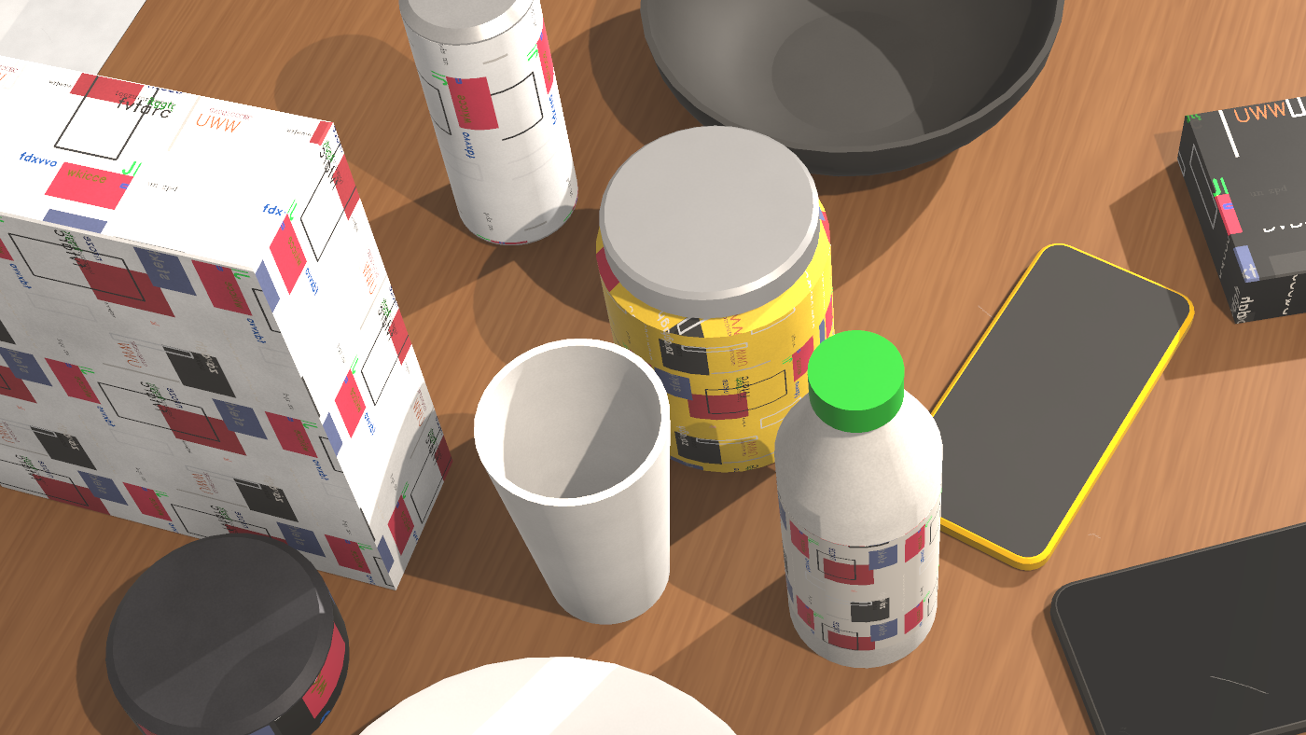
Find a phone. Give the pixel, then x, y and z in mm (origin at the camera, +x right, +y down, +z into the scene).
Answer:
(1050, 400), at (155, 13, 788)

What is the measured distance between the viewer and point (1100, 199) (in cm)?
85.0

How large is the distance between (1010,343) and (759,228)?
0.483ft

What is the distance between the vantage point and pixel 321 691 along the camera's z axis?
736 millimetres

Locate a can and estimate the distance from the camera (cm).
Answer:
(495,114), 79.2 cm

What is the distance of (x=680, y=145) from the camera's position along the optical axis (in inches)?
28.89

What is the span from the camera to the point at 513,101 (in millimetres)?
790

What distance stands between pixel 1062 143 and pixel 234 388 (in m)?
0.384

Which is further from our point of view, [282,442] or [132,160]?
[282,442]

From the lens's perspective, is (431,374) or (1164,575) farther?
(431,374)

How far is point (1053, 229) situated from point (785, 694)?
23.7cm

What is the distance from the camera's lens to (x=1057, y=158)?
0.864 meters

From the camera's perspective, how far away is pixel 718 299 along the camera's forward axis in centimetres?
69.7

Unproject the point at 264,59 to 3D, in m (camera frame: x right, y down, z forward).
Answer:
(-0.182, -0.144, 0.943)

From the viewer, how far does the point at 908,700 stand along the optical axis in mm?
733

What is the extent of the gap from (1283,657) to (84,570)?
0.457m

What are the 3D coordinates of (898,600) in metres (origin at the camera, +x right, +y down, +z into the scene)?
(0.086, 0.081, 0.702)

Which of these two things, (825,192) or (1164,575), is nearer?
(1164,575)

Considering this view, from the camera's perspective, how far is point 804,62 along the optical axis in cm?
90.3
